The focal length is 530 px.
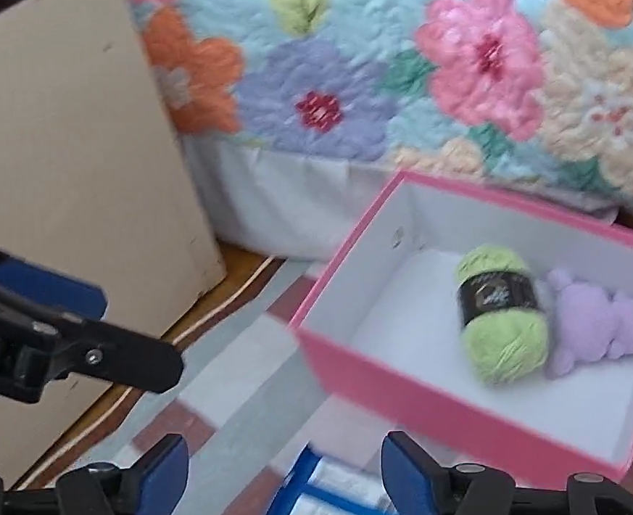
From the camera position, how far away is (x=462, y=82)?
49.3 centimetres

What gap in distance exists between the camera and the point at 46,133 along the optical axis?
40.8 cm

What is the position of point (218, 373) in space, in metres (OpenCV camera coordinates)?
(-0.101, 0.118, 0.540)

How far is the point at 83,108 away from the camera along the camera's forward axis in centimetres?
43.0

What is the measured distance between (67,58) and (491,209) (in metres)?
0.40

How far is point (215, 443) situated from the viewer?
0.48 meters

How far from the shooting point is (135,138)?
1.598 ft

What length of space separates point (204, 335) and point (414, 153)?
29.9 centimetres

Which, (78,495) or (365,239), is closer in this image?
(78,495)

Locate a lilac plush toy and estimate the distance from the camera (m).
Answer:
(601, 329), 0.436 m

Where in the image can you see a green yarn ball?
[503, 315]

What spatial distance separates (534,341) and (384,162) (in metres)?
0.24

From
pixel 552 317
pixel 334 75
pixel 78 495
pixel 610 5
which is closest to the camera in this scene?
pixel 78 495

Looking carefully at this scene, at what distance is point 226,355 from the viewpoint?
556 millimetres

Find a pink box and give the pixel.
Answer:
(441, 413)

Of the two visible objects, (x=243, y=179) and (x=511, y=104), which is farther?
(x=243, y=179)

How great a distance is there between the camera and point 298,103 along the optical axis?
1.786 ft

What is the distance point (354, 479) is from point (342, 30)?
40.7cm

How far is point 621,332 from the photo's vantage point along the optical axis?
0.43 m

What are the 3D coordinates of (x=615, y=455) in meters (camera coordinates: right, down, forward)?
(0.247, 0.153, 0.370)
